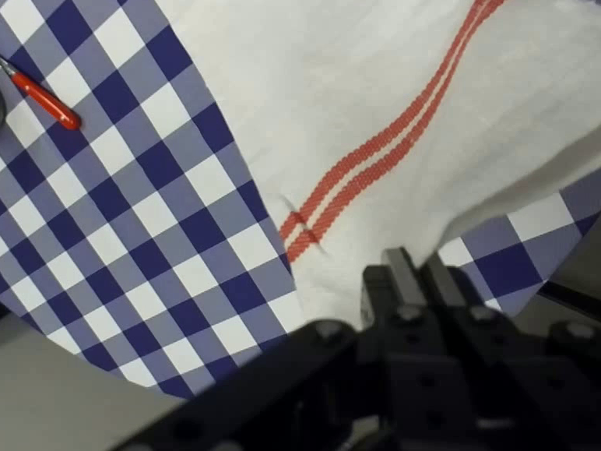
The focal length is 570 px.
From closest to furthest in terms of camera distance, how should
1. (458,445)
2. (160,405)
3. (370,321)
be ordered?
(458,445) < (370,321) < (160,405)

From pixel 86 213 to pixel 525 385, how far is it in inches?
25.25

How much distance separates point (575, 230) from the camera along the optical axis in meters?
0.469

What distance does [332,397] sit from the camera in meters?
0.120

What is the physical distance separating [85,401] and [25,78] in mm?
1196

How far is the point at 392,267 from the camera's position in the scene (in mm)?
157

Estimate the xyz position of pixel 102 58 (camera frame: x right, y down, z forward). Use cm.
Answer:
(-19.9, -16.7, 57.4)

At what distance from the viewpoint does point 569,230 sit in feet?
1.546

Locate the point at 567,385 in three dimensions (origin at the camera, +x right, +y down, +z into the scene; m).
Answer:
(0.046, 0.028, 0.098)

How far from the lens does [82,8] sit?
0.560 meters

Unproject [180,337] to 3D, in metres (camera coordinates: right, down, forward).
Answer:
(-0.146, 0.136, 0.696)

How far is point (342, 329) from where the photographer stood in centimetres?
12.0

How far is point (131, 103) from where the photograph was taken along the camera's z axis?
1.910 feet

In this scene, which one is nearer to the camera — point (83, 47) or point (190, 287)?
point (83, 47)

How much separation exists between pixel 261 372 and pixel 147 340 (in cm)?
65.1

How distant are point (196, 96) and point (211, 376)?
346 mm

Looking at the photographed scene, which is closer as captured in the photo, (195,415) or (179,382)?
(195,415)

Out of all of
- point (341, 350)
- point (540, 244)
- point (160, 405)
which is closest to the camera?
point (341, 350)

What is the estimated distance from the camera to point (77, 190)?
659 mm

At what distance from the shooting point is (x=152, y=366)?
73.7cm

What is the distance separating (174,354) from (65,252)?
0.185 metres

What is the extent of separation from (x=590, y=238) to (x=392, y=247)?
1131 mm

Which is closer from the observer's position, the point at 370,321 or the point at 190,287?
the point at 370,321
